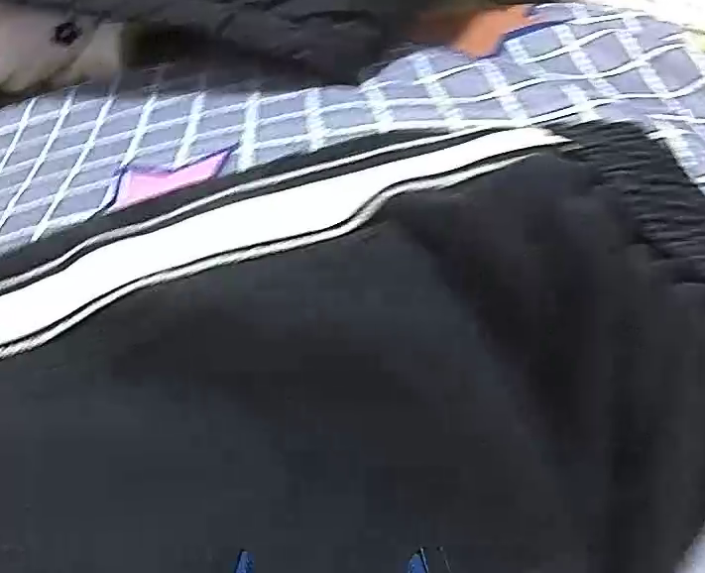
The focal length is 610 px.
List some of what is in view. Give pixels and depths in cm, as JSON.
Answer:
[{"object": "pants", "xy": [219, 381], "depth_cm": 19.3}, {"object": "elastic waistband", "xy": [695, 252], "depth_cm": 17.5}]

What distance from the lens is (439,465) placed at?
16.1cm

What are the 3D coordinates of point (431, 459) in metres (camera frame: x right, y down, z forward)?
(0.022, 0.047, 0.163)

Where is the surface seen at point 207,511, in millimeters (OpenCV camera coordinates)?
(-42, 64, 164)

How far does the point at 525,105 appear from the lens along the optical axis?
377 mm

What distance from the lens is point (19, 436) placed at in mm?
192

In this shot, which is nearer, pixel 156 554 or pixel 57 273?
pixel 156 554

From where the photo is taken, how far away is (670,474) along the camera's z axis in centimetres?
13.9

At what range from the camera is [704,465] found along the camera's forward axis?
13.7cm

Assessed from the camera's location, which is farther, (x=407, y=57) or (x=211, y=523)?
(x=407, y=57)

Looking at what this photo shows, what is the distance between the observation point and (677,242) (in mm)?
180

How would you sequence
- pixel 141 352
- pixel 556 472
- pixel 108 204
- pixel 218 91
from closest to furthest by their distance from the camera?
1. pixel 556 472
2. pixel 141 352
3. pixel 108 204
4. pixel 218 91

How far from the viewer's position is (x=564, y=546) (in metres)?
0.14

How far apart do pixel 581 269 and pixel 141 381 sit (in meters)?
0.15

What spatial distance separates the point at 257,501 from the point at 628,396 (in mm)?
109

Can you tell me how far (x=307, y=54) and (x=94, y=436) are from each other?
0.32 meters

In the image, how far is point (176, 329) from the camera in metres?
0.21

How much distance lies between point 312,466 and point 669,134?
1.017 ft
